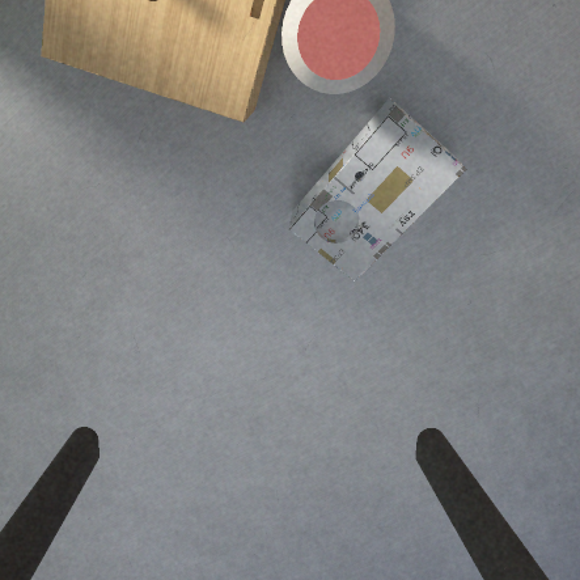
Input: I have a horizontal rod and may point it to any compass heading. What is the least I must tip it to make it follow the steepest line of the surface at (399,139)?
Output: roughly 0 degrees
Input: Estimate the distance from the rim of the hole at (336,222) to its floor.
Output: roughly 0.5 cm
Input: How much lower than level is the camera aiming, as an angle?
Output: roughly 64 degrees
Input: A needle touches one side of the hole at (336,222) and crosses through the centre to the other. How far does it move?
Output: roughly 2.5 cm
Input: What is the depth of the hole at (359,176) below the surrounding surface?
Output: roughly 0.6 cm
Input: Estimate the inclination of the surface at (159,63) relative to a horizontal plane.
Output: roughly 0 degrees
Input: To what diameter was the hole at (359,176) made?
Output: roughly 0.5 cm
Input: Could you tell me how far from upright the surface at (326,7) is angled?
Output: roughly 90 degrees
